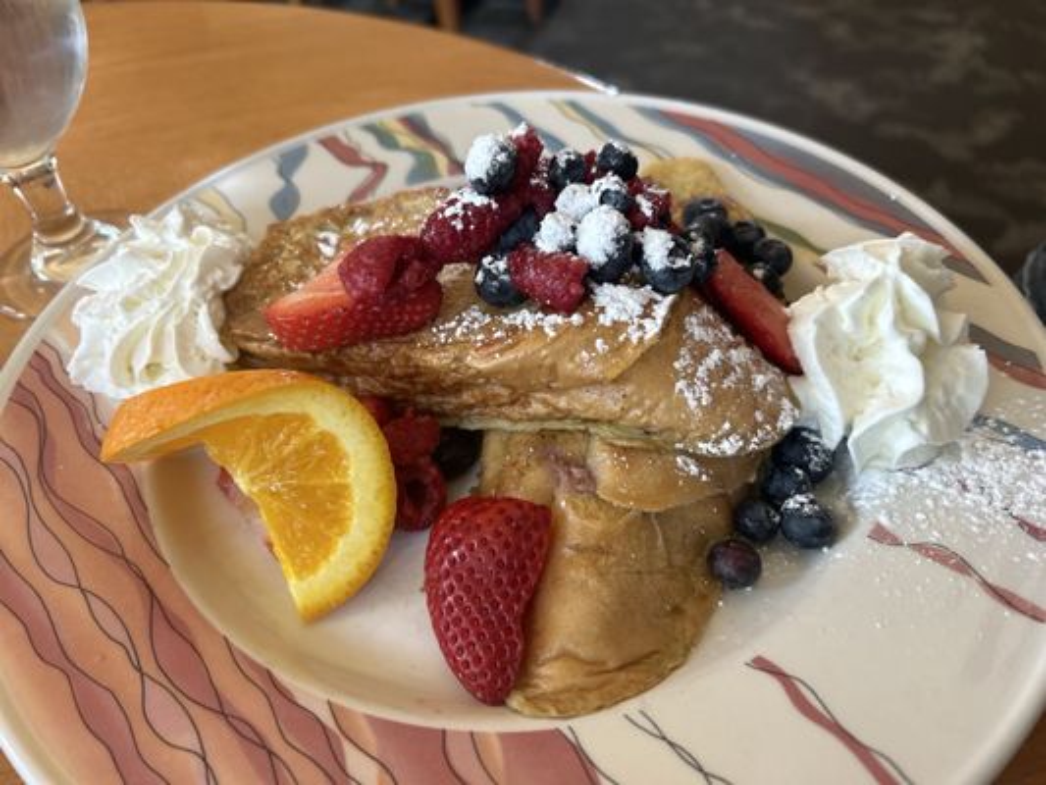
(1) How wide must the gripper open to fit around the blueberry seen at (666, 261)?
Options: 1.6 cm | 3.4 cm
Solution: 1.6 cm
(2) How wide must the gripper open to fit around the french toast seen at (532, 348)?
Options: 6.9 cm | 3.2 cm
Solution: 6.9 cm
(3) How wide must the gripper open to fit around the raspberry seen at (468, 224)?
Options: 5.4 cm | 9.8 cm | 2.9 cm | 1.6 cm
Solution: 1.6 cm
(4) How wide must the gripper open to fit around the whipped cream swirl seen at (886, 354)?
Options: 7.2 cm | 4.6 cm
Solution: 4.6 cm
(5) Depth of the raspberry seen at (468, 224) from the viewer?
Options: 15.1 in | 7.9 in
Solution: 15.1 in
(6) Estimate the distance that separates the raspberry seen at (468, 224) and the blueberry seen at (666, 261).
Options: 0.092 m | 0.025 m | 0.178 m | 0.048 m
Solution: 0.048 m
